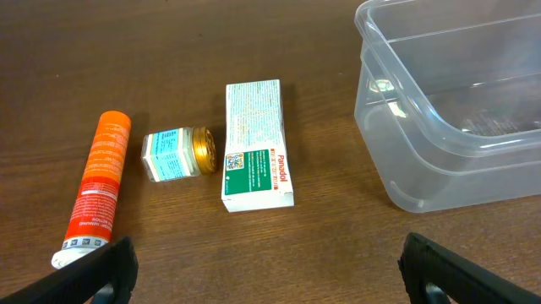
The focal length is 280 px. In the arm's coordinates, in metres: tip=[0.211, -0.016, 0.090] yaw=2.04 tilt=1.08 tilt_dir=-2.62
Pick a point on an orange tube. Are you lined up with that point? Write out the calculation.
Orange tube: at (93, 215)
Going straight down, the gripper lands at: (284, 296)
Error right in the image ≈ -0.137 m
Error up in the image ≈ 0.049 m
Image right, in the arm's axes = (cos(yaw), sin(yaw)) = (cos(2.04), sin(2.04)) = (-0.452, 0.892)
Image up, in the arm's axes = (-sin(yaw), cos(yaw)) = (-0.892, -0.452)
Move = error right * image right + error up * image up = -0.137 * (-0.452, 0.892) + 0.049 * (-0.892, -0.452) = (0.018, -0.144) m
Goal = tip + move = (0.211, -0.016) + (0.018, -0.144) = (0.229, -0.160) m
Length of the move = sqrt(0.018^2 + (-0.144)^2) = 0.145 m
Lined up (within 0.02 m)? 0.145 >= 0.02, so no
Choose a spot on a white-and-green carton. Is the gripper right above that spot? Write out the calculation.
White-and-green carton: at (256, 184)
Going straight down, the gripper lands at: (284, 296)
Error right in the image ≈ -0.018 m
Error up in the image ≈ 0.069 m
Image right, in the arm's axes = (cos(yaw), sin(yaw)) = (cos(2.04), sin(2.04)) = (-0.452, 0.892)
Image up, in the arm's axes = (-sin(yaw), cos(yaw)) = (-0.892, -0.452)
Move = error right * image right + error up * image up = -0.018 * (-0.452, 0.892) + 0.069 * (-0.892, -0.452) = (-0.053, -0.047) m
Goal = tip + move = (0.211, -0.016) + (-0.053, -0.047) = (0.158, -0.063) m
Length of the move = sqrt((-0.053)^2 + (-0.047)^2) = 0.071 m
Lined up (within 0.02 m)? 0.071 >= 0.02, so no
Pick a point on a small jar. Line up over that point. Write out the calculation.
Small jar: at (179, 150)
Going straight down, the gripper lands at: (284, 296)
Error right in the image ≈ -0.078 m
Error up in the image ≈ 0.097 m
Image right, in the arm's axes = (cos(yaw), sin(yaw)) = (cos(2.04), sin(2.04)) = (-0.452, 0.892)
Image up, in the arm's axes = (-sin(yaw), cos(yaw)) = (-0.892, -0.452)
Move = error right * image right + error up * image up = -0.078 * (-0.452, 0.892) + 0.097 * (-0.892, -0.452) = (-0.051, -0.113) m
Goal = tip + move = (0.211, -0.016) + (-0.051, -0.113) = (0.160, -0.129) m
Length of the move = sqrt((-0.051)^2 + (-0.113)^2) = 0.124 m
Lined up before the move (within 0.02 m)? 0.124 >= 0.02, so no
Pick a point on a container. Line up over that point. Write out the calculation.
Container: at (448, 105)
Going straight down, the gripper lands at: (284, 296)
Error right in the image ≈ 0.158 m
Error up in the image ≈ 0.159 m
Image right, in the arm's axes = (cos(yaw), sin(yaw)) = (cos(2.04), sin(2.04)) = (-0.452, 0.892)
Image up, in the arm's axes = (-sin(yaw), cos(yaw)) = (-0.892, -0.452)
Move = error right * image right + error up * image up = 0.158 * (-0.452, 0.892) + 0.159 * (-0.892, -0.452) = (-0.213, 0.069) m
Goal = tip + move = (0.211, -0.016) + (-0.213, 0.069) = (-0.002, 0.053) m
Length of the move = sqrt((-0.213)^2 + 0.069^2) = 0.224 m
Lined up before the move (within 0.02 m)? 0.224 >= 0.02, so no
